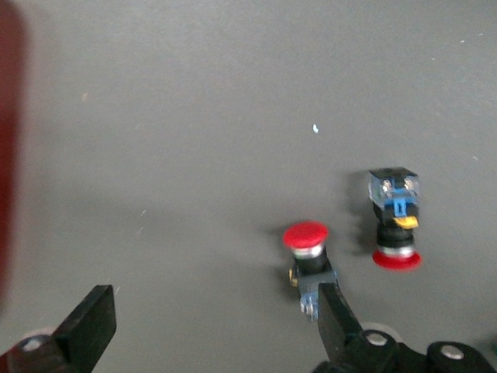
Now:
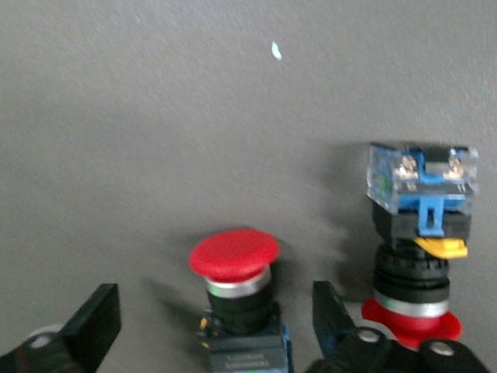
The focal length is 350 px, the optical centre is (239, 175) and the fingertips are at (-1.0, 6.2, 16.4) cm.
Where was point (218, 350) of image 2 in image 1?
[302, 282]
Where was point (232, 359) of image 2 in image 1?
[310, 286]
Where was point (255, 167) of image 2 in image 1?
[309, 188]
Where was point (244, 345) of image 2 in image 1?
[315, 278]
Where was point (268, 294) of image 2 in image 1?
[324, 252]
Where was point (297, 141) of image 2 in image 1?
[330, 173]
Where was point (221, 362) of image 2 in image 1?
[304, 287]
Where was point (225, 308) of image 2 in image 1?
[304, 261]
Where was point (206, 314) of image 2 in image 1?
[292, 267]
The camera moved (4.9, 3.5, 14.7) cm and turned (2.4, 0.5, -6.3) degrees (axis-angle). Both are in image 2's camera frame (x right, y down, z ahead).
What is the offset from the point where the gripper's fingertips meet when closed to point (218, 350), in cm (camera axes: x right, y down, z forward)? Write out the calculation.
Match in image 1: (302, 282)
Lens distortion: small
Corrected for the turn = (302, 282) rotated by (-2.4, -0.5, 6.3) degrees = (287, 304)
Shift in x = 287 − 218 = 69 px
Pixels from centre = 287 − 239 = 48 px
Depth = (focal length × move right − pixels from centre × move ahead) / shift = (350 × 4.9 − 48 × 14.7) / 69 = (1715 − 705.6) / 69 = 1009.4 / 69 = 14.6 cm
Right of the camera = (x − centre x) × depth / focal length = (218 − 239) × 14.6 / 350 = -0.9 cm
Down from the camera = (y − centre y) × depth / focal length = (350 − 175) × 14.6 / 350 = 7.3 cm
From the fingertips = (right, down, depth) − fingertips = (-0.9, 7.3, 14.6) − (-1.0, 6.2, 16.4) = (0.1, 1.1, -1.8) cm
Between the fingers? maybe
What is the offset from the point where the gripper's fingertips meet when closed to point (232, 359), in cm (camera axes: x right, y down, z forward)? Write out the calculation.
Match in image 1: (310, 286)
Lens distortion: small
Corrected for the turn = (310, 286) rotated by (-2.4, -0.5, 6.3) degrees = (294, 309)
Shift in x = 294 − 232 = 62 px
Pixels from centre = 294 − 239 = 55 px
Depth = (focal length × move right − pixels from centre × move ahead) / shift = (350 × 4.9 − 55 × 14.7) / 62 = (1715 − 808.5) / 62 = 906.5 / 62 = 14.6 cm
Right of the camera = (x − centre x) × depth / focal length = (232 − 239) × 14.6 / 350 = -0.3 cm
Down from the camera = (y − centre y) × depth / focal length = (359 − 175) × 14.6 / 350 = 7.7 cm
From the fingertips = (right, down, depth) − fingertips = (-0.3, 7.7, 14.6) − (-1.0, 6.2, 16.4) = (0.7, 1.5, -1.8) cm
Between the fingers? maybe
